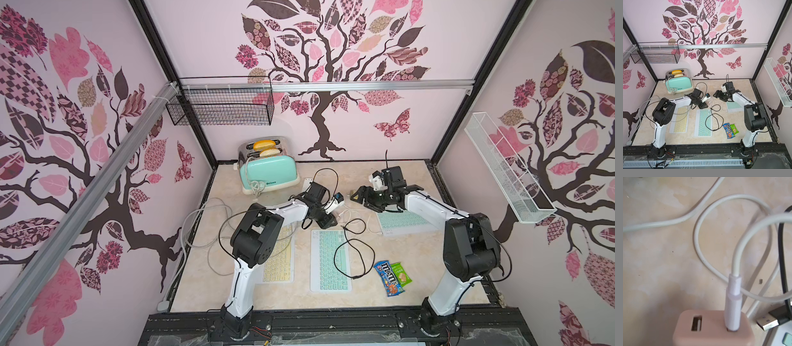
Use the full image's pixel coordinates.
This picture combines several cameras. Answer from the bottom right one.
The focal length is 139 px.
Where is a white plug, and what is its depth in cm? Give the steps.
Pixel: (733, 308)
Endpoints: (731, 330), (736, 276)
Size in the image = √((736 − 731)² + (330 − 276)²) = 54 px
Real size ≈ 2.4 cm
Depth = focal length × real size ÷ size in the image = 139 × 2.4 ÷ 54 = 6.2 cm
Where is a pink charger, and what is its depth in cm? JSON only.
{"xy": [712, 336], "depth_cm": 6.1}
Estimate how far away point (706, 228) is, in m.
0.124
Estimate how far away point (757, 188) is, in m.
0.138
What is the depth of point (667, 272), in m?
0.113
